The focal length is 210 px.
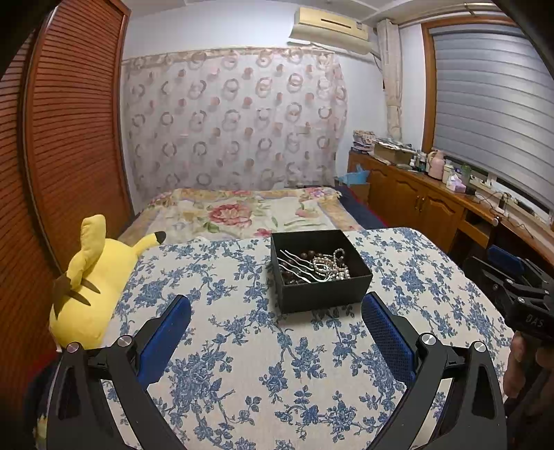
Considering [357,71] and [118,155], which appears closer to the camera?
[118,155]

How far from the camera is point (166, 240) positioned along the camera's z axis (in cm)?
88.4

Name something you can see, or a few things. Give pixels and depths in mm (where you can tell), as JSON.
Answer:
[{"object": "white pearl string", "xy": [332, 266]}, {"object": "floral blanket", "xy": [242, 210], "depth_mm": 1247}, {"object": "wooden cabinet", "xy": [426, 201], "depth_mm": 1269}, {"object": "silver wavy hair fork", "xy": [299, 266], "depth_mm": 334}, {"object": "yellow plush toy", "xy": [93, 280]}, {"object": "blue floral cloth", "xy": [242, 363], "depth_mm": 215}]

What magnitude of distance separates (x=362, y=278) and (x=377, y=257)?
156mm

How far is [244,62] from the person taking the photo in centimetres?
154.4

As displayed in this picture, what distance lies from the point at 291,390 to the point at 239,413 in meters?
0.06

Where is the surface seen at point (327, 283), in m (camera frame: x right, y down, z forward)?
(0.065, 0.061, 0.261)

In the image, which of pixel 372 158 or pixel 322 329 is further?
pixel 372 158

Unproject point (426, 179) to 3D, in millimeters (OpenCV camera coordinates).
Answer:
(1178, -444, 1334)

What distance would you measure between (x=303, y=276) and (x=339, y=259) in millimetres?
78

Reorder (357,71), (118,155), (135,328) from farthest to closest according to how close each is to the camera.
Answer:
1. (357,71)
2. (118,155)
3. (135,328)

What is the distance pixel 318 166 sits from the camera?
2.22 metres

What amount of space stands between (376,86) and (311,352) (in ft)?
8.91

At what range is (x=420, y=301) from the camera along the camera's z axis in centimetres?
29.0

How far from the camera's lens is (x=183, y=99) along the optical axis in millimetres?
1598

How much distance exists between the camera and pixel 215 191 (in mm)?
1463

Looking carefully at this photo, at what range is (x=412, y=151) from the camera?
5.075 ft

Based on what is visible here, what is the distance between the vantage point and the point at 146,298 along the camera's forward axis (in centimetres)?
28.8
